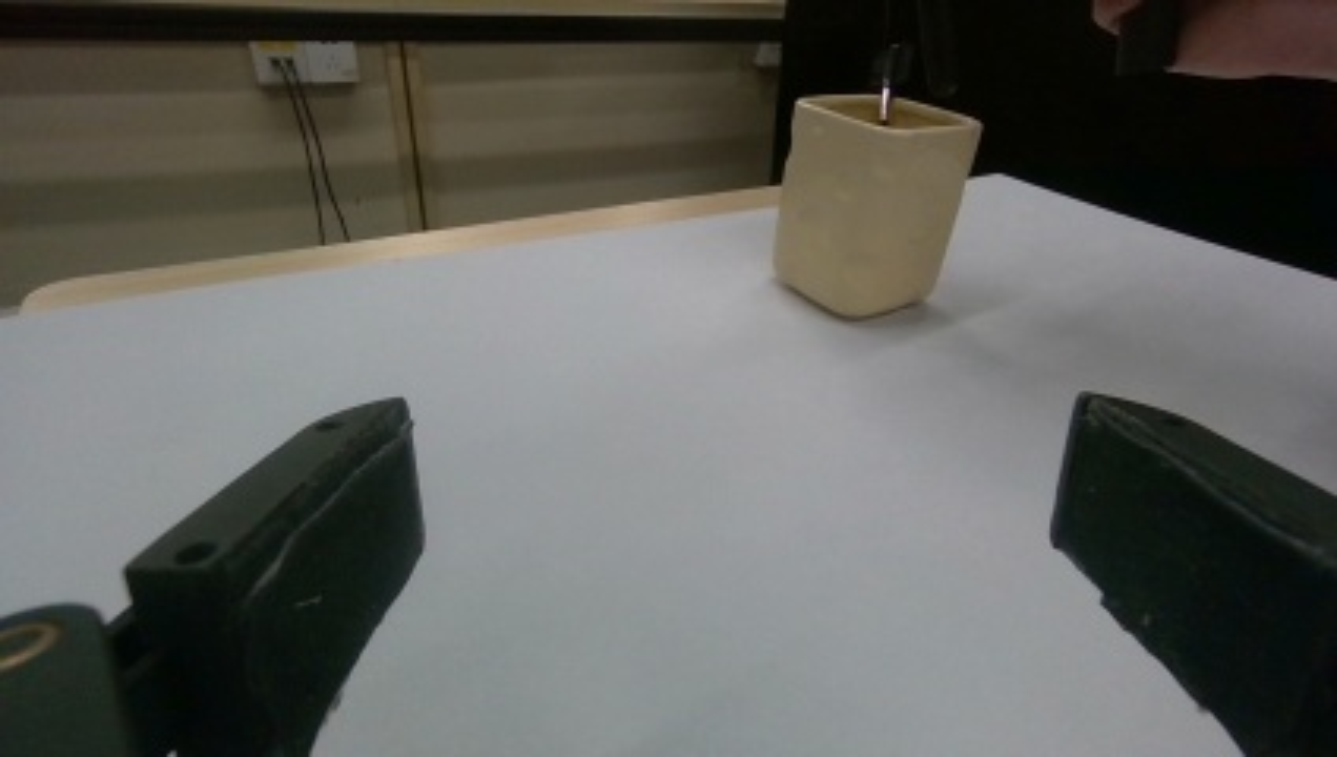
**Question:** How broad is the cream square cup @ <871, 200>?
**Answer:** 99 millimetres

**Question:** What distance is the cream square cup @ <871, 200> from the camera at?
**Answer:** 353 millimetres

